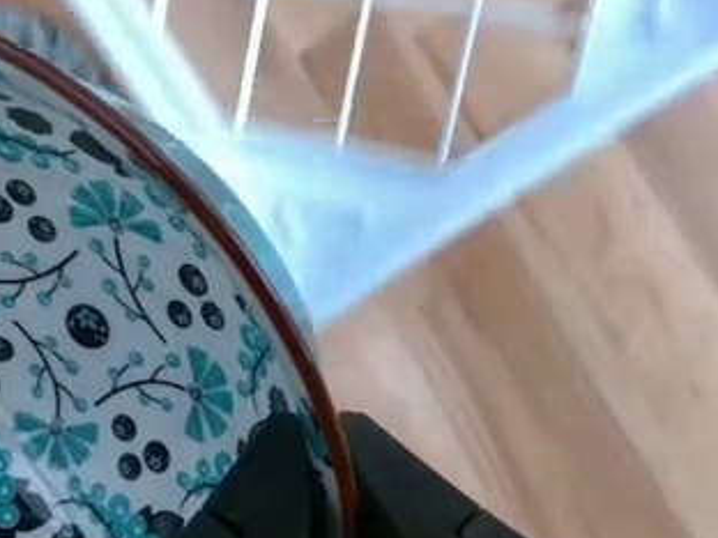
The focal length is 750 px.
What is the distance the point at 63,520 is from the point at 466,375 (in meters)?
0.218

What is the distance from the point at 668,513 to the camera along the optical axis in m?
0.334

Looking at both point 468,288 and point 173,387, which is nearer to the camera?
point 173,387

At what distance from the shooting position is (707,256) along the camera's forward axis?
0.323 m

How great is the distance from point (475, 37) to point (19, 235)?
0.766ft

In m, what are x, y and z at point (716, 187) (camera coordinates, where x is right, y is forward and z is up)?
(0.140, 0.321, 0.032)

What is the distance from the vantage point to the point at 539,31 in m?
0.318

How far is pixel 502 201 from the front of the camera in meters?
0.325

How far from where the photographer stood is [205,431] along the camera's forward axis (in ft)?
0.431

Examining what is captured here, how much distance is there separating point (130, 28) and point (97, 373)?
0.229 meters

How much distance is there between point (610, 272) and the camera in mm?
326

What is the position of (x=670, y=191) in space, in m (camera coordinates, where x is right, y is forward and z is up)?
(0.123, 0.322, 0.030)

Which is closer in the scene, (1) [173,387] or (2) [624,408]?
(1) [173,387]

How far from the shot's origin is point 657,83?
318mm

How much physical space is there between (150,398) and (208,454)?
1.5 centimetres

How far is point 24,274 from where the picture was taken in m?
0.136

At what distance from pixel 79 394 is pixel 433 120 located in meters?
0.219

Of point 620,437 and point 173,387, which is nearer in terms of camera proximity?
point 173,387

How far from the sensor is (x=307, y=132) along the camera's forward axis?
326mm

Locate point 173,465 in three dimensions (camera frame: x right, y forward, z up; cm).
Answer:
(-3.5, 13.6, -3.7)

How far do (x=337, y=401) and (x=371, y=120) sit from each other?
4.88 inches
